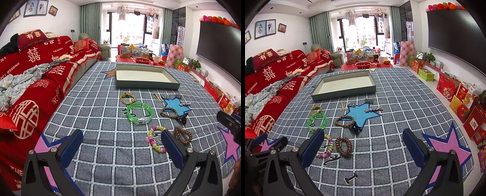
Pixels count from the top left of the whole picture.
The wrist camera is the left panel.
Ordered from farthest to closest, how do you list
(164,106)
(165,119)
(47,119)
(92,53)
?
(92,53) → (47,119) → (164,106) → (165,119)

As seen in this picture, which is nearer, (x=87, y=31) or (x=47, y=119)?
(x=47, y=119)

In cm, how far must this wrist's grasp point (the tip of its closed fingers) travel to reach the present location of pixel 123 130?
9.4

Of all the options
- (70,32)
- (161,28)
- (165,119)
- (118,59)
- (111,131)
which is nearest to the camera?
(111,131)

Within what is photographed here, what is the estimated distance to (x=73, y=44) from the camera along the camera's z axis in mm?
1774

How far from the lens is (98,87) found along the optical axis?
36.7 cm

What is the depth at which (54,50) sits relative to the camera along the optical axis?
3.824 feet

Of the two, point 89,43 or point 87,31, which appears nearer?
point 89,43

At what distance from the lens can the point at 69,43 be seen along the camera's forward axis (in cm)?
163.5

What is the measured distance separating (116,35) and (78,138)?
16.563ft

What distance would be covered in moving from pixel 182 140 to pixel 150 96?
192mm

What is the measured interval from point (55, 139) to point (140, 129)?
21.7 centimetres

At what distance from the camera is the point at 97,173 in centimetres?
13.5

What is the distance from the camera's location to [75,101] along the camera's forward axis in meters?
0.295

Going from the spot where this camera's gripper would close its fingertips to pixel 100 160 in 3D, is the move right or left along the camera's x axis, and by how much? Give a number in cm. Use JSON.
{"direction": "left", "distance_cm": 4.3}

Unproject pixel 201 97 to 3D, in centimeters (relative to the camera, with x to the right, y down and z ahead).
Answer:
(40.8, -3.0, 34.9)

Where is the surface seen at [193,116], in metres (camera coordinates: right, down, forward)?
(0.250, 0.048, 0.250)

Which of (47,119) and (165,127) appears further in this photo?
(47,119)

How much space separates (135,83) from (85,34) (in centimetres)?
291.7

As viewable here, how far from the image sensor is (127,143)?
19.2cm

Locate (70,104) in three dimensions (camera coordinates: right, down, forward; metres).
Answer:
(-0.174, 0.003, 0.284)

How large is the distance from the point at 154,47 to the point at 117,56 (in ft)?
11.461

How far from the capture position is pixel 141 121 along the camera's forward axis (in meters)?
0.234

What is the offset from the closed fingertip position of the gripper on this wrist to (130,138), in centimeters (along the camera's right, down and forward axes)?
(2.1, 4.5, 7.1)

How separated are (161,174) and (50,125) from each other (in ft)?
0.996

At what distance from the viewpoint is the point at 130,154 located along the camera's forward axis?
172 mm

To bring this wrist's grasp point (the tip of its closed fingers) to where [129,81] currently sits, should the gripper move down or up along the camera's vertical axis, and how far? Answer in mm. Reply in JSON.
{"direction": "up", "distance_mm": 118}
